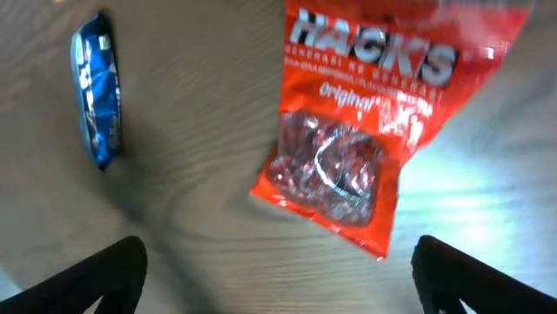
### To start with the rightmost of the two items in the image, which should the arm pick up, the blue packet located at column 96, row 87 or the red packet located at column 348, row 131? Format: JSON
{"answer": "the red packet"}

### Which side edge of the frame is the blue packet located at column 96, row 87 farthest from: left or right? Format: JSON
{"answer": "right"}

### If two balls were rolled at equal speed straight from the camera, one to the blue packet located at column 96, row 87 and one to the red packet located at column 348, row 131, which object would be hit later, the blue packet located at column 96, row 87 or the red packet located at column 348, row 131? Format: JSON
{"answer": "the blue packet"}

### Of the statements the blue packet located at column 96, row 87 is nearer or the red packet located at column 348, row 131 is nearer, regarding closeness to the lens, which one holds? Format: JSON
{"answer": "the red packet is nearer"}

